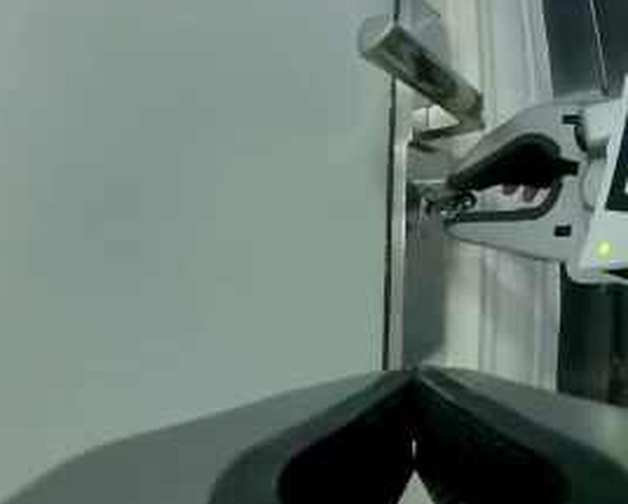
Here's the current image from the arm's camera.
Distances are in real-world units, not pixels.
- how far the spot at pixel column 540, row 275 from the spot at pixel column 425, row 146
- 7.7 in
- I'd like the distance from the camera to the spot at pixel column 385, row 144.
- 9.7 in
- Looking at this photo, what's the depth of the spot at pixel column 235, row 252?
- 7.2 in
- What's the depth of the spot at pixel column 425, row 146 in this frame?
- 10.0 in
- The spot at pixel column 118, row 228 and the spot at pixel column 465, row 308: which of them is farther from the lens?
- the spot at pixel column 465, row 308
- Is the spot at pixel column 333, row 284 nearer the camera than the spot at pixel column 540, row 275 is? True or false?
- true
